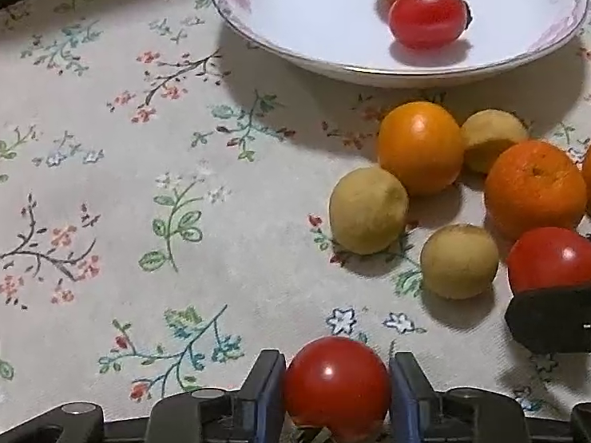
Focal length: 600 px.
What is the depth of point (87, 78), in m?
0.272
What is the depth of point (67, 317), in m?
0.191
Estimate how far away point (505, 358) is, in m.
0.182
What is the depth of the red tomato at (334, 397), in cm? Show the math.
Real span: about 2.4 cm
Endpoints: (322, 429), (356, 341)
Span in the image = sqrt((356 - 322)^2 + (429 - 341)^2) = 94 px
Depth = focal length * real span / span in the image = 600 * 2.4 / 94 = 15.3 cm
